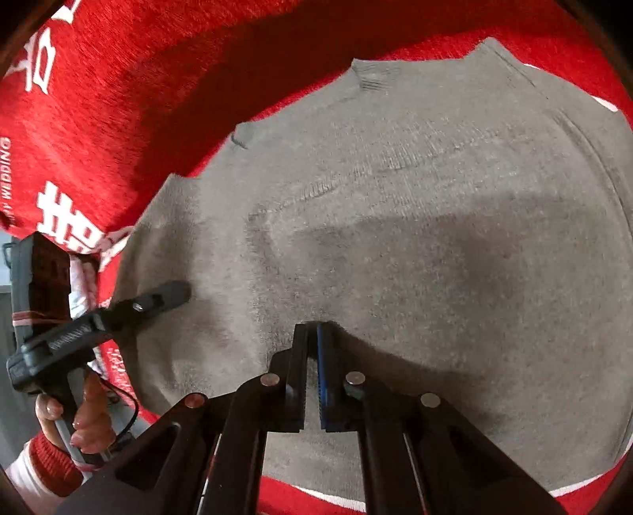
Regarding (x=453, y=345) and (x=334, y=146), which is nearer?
(x=453, y=345)

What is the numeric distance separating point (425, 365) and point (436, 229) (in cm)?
6.6

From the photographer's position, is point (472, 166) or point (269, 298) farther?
point (269, 298)

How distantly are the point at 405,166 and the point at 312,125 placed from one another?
8.5 cm

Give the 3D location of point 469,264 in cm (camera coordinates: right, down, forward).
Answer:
(7.5, -0.1, 9.8)

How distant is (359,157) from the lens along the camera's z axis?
13.8 centimetres

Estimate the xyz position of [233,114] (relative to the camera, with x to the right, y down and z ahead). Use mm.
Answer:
(-72, -141, 186)

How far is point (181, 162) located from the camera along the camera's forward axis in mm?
236

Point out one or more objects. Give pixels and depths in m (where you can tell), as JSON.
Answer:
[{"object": "red cloth", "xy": [90, 118]}, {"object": "grey knit garment", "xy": [415, 222], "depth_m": 0.115}]

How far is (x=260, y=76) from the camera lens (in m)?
0.148

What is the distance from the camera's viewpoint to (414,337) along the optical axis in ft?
0.346

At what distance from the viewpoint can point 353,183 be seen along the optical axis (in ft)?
0.446

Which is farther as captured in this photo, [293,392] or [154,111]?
[154,111]

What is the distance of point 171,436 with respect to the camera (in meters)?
0.053

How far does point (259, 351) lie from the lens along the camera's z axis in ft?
0.461

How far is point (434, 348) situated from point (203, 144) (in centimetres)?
26.8

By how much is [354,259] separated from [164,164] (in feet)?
0.833

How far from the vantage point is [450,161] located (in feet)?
0.354
